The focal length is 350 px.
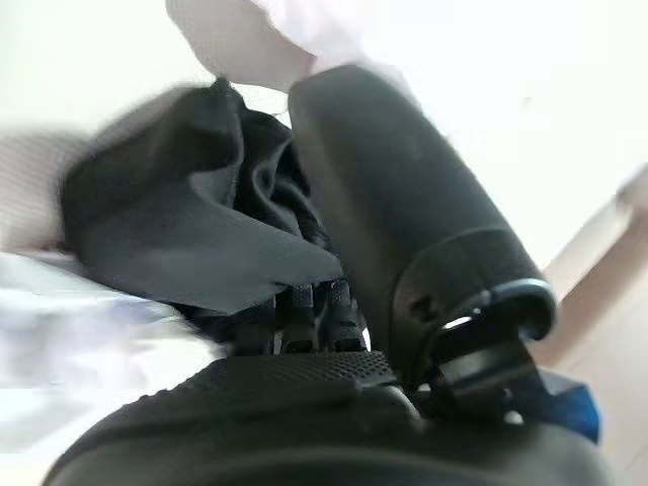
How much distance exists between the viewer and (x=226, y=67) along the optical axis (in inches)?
9.28

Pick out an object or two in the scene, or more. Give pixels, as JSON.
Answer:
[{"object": "black garment", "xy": [172, 222]}]

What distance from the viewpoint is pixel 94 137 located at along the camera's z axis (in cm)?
21.9
